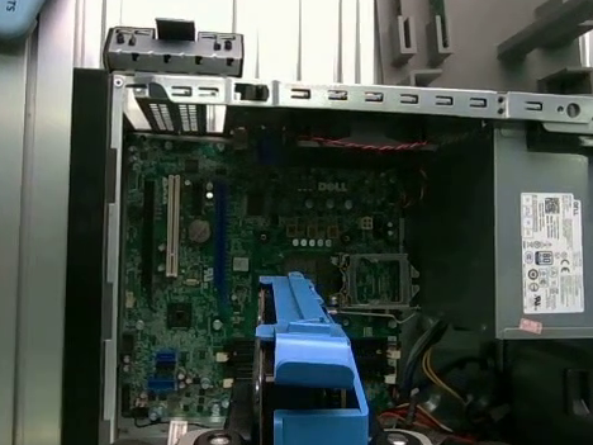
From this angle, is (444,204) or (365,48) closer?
(444,204)

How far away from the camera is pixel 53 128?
1.406ft

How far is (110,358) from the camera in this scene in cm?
27.4

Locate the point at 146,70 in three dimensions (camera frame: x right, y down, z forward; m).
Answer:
(-0.098, -0.099, 0.319)

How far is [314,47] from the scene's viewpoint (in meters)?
0.47

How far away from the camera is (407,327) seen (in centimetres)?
47.1

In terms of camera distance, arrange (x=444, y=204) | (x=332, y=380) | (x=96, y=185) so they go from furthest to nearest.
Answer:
(x=444, y=204)
(x=96, y=185)
(x=332, y=380)

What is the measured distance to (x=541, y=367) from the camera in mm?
431

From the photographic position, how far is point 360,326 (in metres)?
0.45

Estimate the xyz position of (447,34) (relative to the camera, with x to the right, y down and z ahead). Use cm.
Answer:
(13.8, -17.2, 46.1)

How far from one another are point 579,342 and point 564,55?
29.0cm

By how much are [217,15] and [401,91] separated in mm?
234

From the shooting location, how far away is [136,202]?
0.42m

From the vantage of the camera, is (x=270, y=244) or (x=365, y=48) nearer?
(x=270, y=244)

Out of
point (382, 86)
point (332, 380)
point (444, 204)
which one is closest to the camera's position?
point (332, 380)

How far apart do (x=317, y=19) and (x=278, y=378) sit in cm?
42.1

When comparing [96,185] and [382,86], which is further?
[382,86]

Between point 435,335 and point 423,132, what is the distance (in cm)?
20.8

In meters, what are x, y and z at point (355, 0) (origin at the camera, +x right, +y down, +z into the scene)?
(0.056, -0.213, 0.478)

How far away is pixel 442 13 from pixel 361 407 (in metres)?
0.43

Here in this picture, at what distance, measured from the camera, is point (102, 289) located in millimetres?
271

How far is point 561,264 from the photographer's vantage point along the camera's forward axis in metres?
0.33
